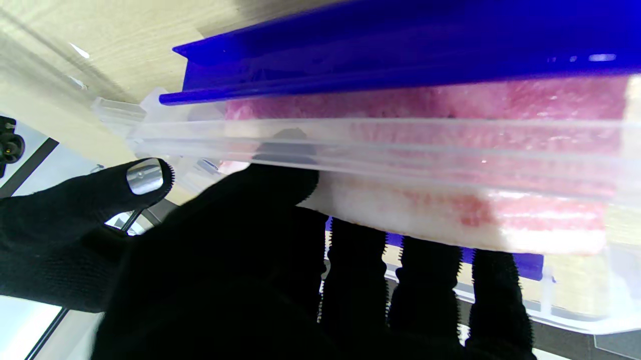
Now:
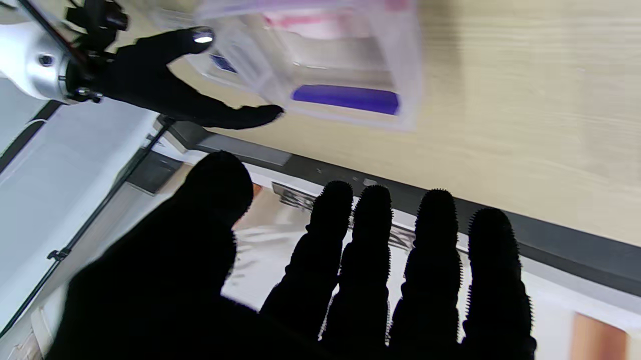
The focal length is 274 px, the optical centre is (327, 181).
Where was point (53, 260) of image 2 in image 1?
out of view
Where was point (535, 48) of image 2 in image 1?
out of view
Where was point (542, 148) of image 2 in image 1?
out of view
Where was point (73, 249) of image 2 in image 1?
out of view
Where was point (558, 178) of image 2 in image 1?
out of view
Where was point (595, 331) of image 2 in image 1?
out of view
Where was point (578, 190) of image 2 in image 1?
out of view
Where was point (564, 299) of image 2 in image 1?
out of view
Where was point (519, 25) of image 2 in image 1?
out of view
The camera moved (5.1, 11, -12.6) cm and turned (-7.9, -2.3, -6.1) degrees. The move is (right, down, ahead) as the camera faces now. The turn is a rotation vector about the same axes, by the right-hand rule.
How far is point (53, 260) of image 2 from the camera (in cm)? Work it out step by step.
In image 1: out of view, so can't triangulate
Depth by eye ≈ 97.0 cm
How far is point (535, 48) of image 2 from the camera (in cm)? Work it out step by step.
In image 1: out of view, so can't triangulate
Depth by eye ≈ 20.6 cm
